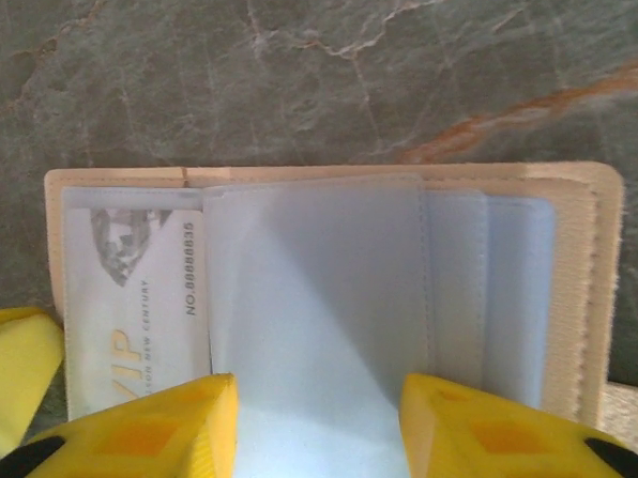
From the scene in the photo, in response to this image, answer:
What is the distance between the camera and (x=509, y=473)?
57 millimetres

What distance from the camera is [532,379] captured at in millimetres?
79

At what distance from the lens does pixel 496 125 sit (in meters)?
0.085

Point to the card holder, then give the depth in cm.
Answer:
(590,294), 7.4 cm

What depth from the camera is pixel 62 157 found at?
14.6 cm

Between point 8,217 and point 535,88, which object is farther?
point 8,217

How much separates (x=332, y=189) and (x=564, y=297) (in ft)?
0.162

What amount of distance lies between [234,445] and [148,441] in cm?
2.5

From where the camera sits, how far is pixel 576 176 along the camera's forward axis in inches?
2.87

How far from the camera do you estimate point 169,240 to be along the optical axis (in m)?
0.113

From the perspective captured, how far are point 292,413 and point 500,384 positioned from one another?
48mm

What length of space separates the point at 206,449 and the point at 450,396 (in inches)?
1.77

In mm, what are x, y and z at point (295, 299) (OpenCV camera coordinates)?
(-5, 14, 97)

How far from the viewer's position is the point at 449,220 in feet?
0.272

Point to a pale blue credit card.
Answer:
(135, 294)

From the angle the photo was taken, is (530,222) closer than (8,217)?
Yes

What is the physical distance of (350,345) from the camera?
0.094 metres

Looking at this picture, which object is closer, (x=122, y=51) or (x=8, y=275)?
(x=122, y=51)

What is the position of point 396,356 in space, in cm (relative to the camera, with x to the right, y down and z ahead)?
(1.7, 2.6, 9.1)
